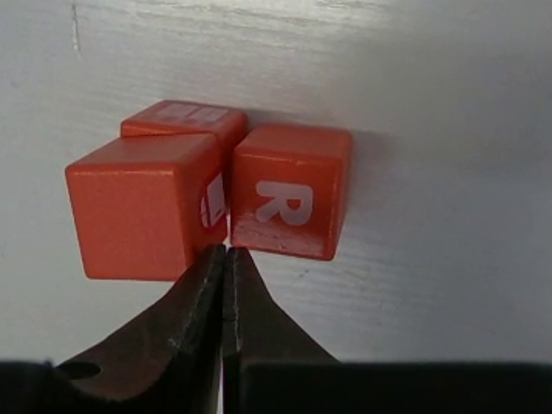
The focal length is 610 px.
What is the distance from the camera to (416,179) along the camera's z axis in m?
0.182

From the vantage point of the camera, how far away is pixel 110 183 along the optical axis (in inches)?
5.39

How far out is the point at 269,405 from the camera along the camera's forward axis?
0.033m

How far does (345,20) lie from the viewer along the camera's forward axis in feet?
0.559

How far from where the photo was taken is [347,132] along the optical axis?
0.180 m

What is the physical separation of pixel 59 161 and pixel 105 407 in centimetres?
17.7

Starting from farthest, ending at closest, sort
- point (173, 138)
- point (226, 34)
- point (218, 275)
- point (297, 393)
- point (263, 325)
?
point (226, 34)
point (173, 138)
point (218, 275)
point (263, 325)
point (297, 393)

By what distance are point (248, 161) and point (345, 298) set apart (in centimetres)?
6.6

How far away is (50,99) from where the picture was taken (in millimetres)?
198

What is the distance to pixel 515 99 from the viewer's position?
0.554 feet

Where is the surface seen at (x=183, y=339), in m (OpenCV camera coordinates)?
(-0.013, 0.019, 0.088)

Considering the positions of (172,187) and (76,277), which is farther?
(76,277)

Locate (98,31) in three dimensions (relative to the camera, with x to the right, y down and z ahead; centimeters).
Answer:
(-5.6, -5.5, 18.6)

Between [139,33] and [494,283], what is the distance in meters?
0.133

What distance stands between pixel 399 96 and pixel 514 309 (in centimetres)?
7.5

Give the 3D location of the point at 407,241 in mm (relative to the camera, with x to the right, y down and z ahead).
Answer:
(40, 11, 190)

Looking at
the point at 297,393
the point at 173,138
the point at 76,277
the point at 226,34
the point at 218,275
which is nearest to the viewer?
the point at 297,393

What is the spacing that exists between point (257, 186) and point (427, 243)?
0.199 feet

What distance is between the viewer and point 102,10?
18.3 centimetres

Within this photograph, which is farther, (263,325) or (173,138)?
(173,138)

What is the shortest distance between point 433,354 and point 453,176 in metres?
0.061

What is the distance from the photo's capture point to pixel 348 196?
18.9 cm

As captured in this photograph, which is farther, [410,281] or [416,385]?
[410,281]
